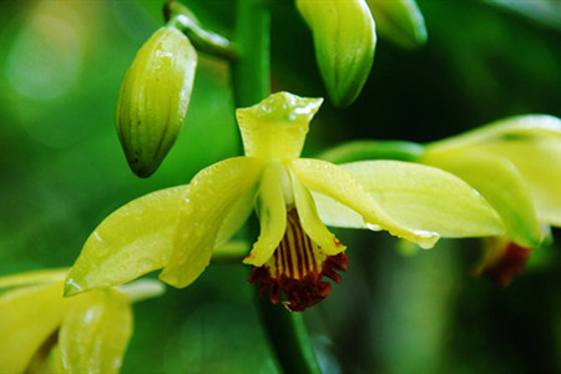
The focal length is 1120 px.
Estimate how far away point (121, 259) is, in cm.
13.7
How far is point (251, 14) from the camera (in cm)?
16.4
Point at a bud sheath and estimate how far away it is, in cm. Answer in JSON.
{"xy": [155, 99], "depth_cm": 13.7}
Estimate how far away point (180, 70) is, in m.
0.140
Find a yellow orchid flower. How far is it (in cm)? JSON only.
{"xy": [279, 212], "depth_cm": 14.2}
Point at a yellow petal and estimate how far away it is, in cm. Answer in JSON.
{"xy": [426, 198], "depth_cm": 14.6}
